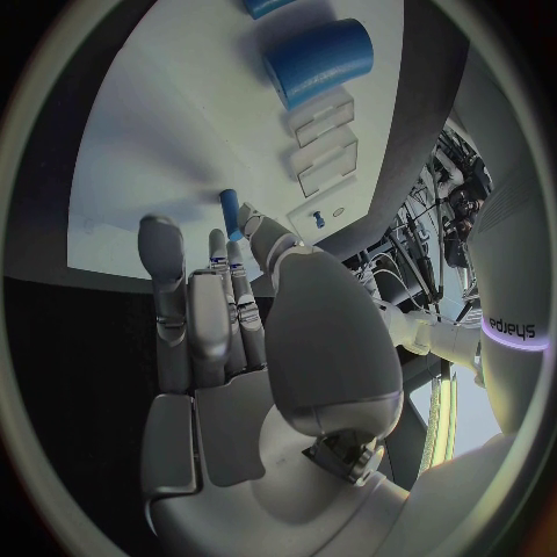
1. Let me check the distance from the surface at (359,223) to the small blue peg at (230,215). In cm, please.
Somewhere around 35.6 cm.
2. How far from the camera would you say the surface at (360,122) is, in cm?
11.6 cm, roughly.
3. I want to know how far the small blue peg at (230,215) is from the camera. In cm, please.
That's 12.9 cm.
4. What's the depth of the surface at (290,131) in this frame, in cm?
About 11.5 cm from the camera.
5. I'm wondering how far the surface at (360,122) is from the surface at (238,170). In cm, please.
The distance is about 13.1 cm.
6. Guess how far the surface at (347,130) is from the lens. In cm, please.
The surface at (347,130) sits about 10.9 cm away.
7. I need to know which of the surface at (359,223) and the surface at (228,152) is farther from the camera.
The surface at (359,223), by depth.
